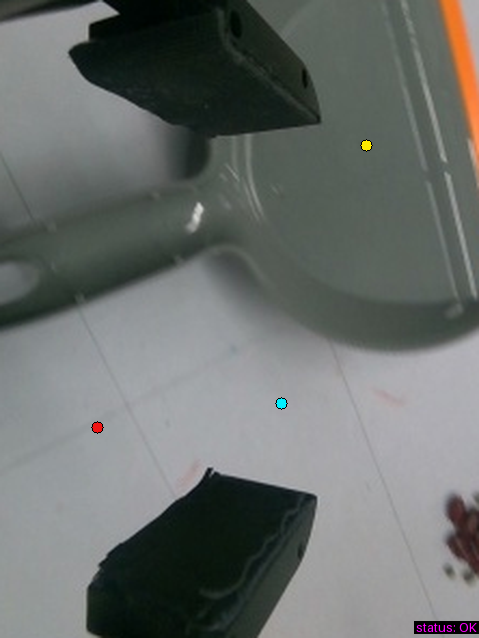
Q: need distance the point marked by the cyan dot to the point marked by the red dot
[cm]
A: 7.9
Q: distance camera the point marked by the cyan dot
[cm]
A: 21.4
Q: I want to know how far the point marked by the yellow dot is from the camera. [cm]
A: 20.4
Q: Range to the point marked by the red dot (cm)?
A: 19.1
